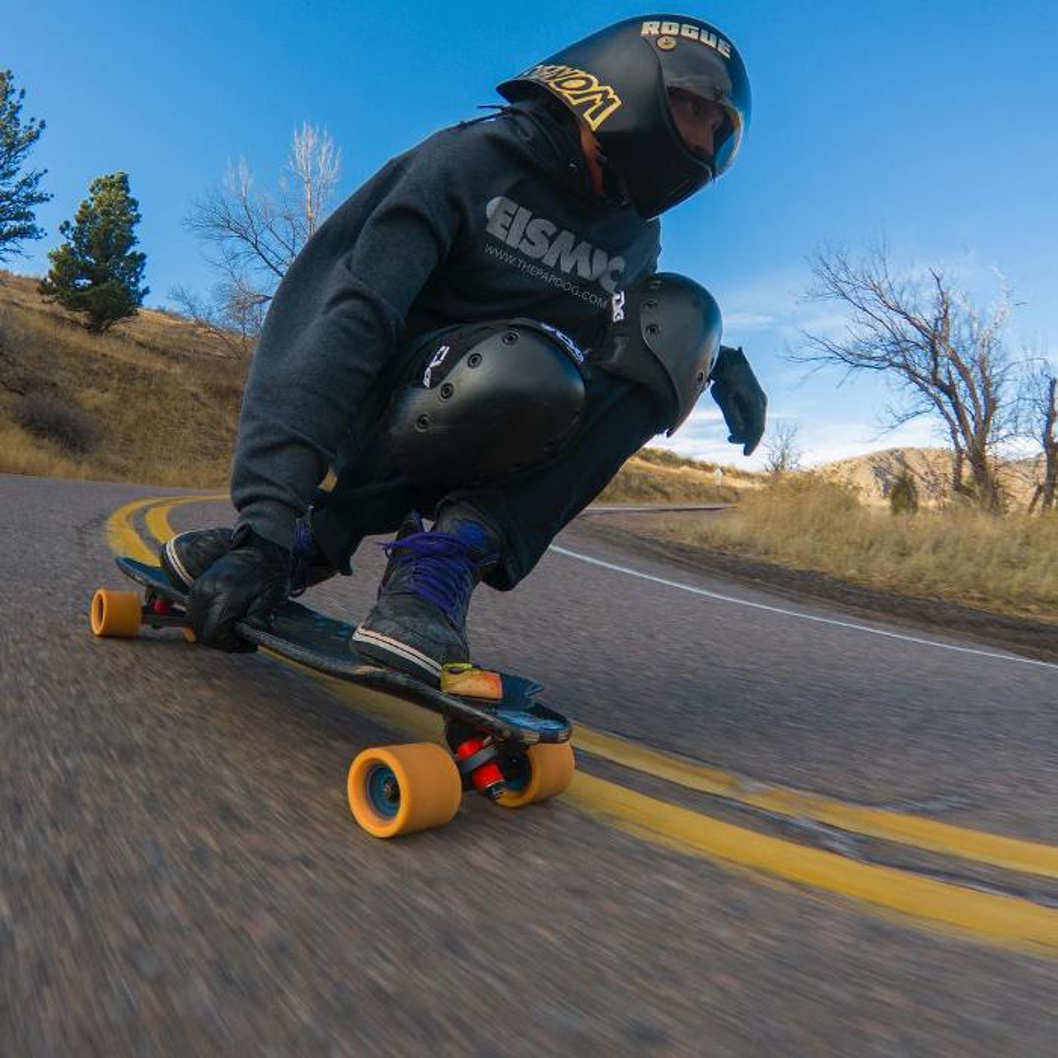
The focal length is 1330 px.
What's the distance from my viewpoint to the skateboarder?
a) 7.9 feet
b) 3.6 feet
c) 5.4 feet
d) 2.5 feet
c)
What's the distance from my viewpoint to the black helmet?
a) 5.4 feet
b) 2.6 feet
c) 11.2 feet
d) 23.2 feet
a)
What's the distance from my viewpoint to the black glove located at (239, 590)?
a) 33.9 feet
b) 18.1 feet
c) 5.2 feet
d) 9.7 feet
c)
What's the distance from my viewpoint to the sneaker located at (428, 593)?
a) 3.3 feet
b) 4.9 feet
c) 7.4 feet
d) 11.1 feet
b)
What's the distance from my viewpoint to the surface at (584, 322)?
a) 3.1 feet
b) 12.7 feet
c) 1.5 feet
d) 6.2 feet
d)
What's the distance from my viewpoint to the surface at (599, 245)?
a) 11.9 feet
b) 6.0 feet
b)
